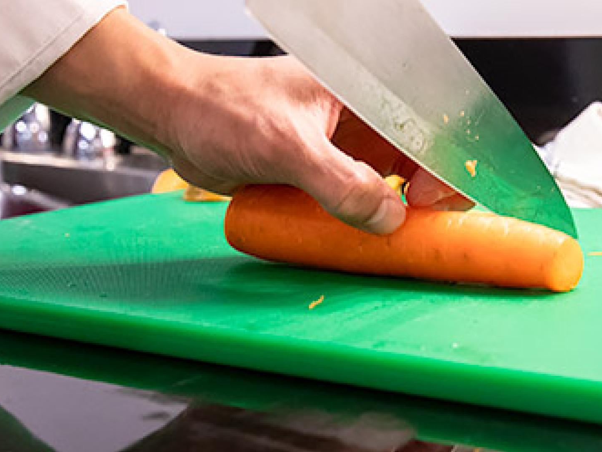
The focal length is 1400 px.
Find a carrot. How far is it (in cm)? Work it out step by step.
Position in the image: (404, 247)
Edge pixels: (225, 221), (582, 265)
Size in the image = √((582 − 225)² + (265 − 221)²) = 360 px
Actual size ≈ 16.0 cm
Depth = focal length × actual size ÷ size in the image = 1400 × 16.0 ÷ 360 = 62.2 cm
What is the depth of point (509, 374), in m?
0.490
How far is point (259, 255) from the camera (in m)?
0.668
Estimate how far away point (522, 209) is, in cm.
63.3
